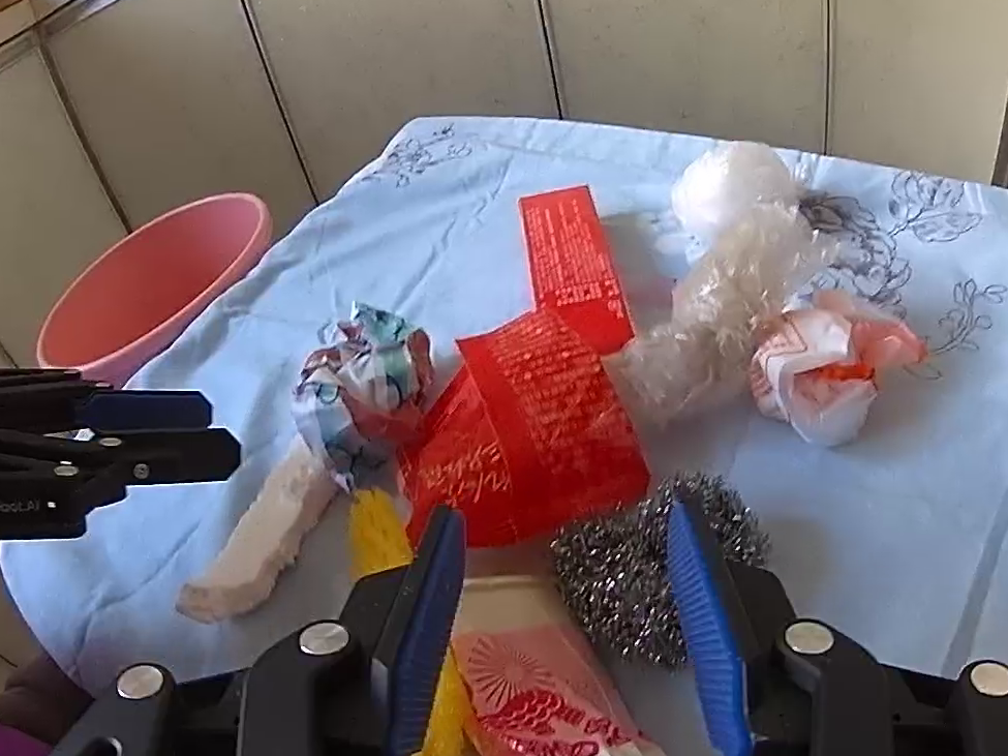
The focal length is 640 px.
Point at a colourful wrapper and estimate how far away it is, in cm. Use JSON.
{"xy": [358, 397], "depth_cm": 23.8}
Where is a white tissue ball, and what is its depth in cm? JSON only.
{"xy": [731, 178], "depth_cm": 30.0}
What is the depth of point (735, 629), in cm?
8.1
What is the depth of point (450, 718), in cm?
15.7
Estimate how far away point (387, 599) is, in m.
0.089
